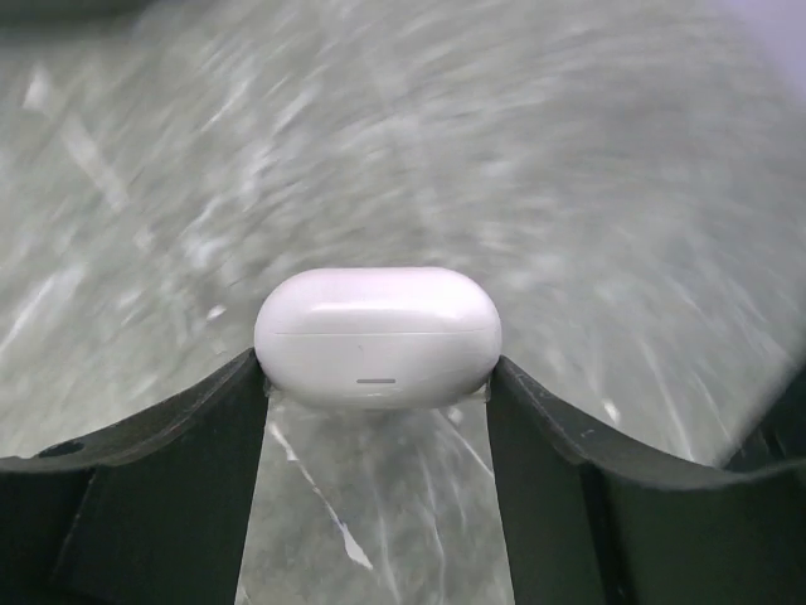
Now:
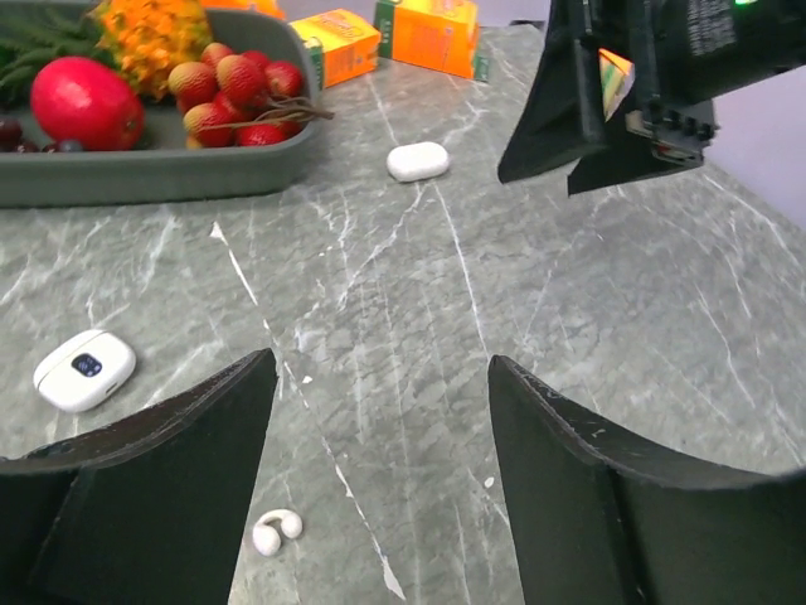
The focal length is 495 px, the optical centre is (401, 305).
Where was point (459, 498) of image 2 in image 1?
[422, 440]
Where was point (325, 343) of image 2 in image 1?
[233, 257]
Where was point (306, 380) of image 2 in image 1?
[214, 313]
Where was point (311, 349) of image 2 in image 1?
[216, 268]
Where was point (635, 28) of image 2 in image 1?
out of view
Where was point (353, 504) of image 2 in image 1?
[298, 469]
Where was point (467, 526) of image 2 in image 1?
[435, 470]
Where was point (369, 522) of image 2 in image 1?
[321, 487]
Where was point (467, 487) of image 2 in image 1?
[431, 425]
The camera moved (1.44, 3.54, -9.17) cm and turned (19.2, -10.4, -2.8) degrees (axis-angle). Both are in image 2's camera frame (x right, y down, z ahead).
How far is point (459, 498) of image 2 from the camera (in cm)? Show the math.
Match in image 1: (422, 440)
Lens distortion: small
Corrected for the turn = (422, 440) rotated by (-19.2, 10.4, 2.8) degrees = (514, 655)
Disparity in y = 655 − 498 = 157 px
Pixels from centre = 655 − 305 = 350 px
Depth = (focal length × move down − pixels from centre × move ahead) ÷ disparity = (495 × 3.54 − 350 × (-9.17)) ÷ 157 = (1752.3 − (-3209.5)) ÷ 157 = 4961.8 ÷ 157 = 31.6 cm
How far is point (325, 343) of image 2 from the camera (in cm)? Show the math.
Match in image 1: (233, 257)
Lens distortion: small
Corrected for the turn = (233, 257) rotated by (-19.2, 10.4, 2.8) degrees = (325, 418)
Disparity in y = 418 − 343 = 75 px
Pixels from centre = 418 − 305 = 113 px
Depth = (focal length × move down − pixels from centre × move ahead) ÷ disparity = (495 × 3.54 − 113 × (-9.17)) ÷ 75 = (1752.3 − (-1036.21)) ÷ 75 = 2788.51 ÷ 75 = 37.2 cm
